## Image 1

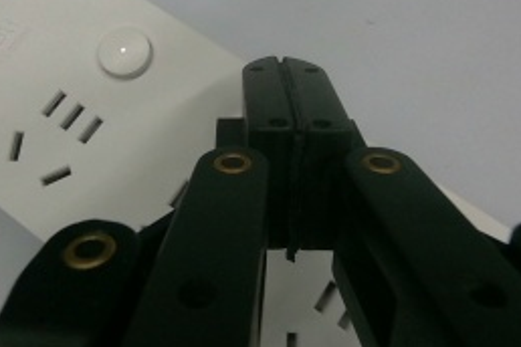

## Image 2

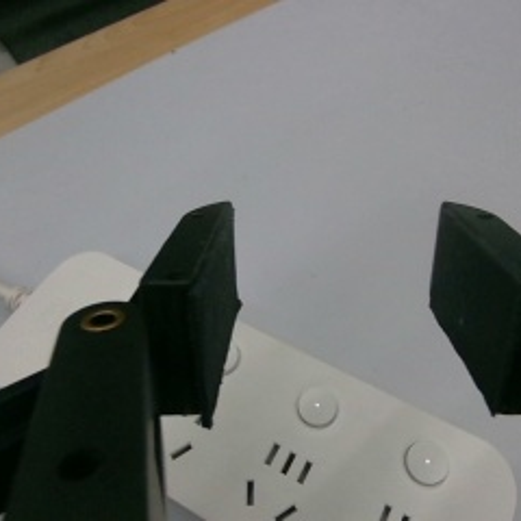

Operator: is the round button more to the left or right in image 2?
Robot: right
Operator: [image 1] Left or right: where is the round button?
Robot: left
